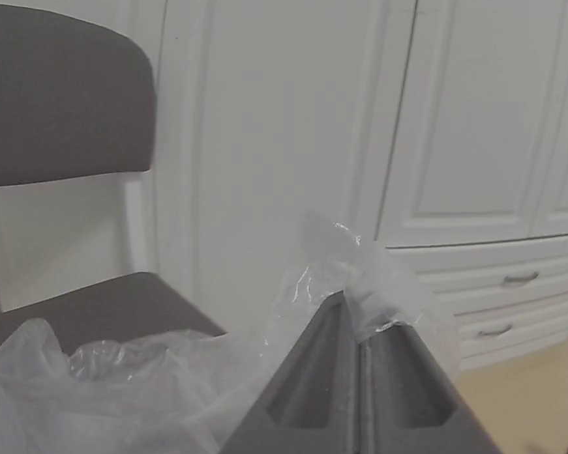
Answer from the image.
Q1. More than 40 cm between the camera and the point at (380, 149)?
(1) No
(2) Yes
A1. 2

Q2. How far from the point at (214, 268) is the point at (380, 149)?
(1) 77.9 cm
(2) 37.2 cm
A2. 2

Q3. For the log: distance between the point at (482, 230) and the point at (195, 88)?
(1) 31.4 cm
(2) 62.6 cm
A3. 2

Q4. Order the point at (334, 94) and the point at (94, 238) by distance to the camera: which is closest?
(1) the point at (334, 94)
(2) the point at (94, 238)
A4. 1

